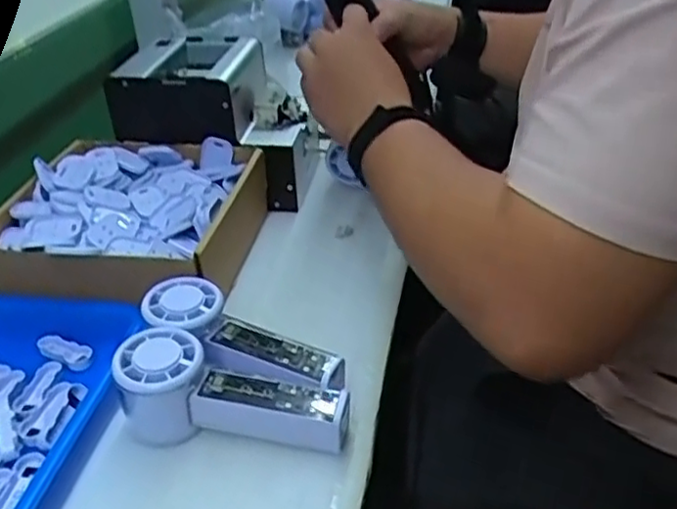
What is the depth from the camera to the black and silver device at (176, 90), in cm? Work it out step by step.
Opposite edges: (104, 89), (265, 89)
Actual size parallel to the image plane ~ 17.1 cm
Size in the image = 265 - 104 = 161 px
Focal length ~ 680 px
Distance = focal length * actual size / size in the image = 680 * 17.1 / 161 = 72.2 cm
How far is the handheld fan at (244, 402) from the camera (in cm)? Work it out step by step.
Opposite edges: (115, 383), (349, 393)
Actual size parallel to the image plane ~ 15.3 cm
Size in the image = sqrt((349 - 115)**2 + (393 - 383)**2) = 234 px
Distance = focal length * actual size / size in the image = 680 * 15.3 / 234 = 44.5 cm
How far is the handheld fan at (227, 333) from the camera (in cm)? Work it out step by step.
Opposite edges: (156, 283), (337, 390)
Actual size parallel to the image plane ~ 15.0 cm
Size in the image = sqrt((337 - 156)**2 + (390 - 283)**2) = 210 px
Distance = focal length * actual size / size in the image = 680 * 15.0 / 210 = 48.6 cm
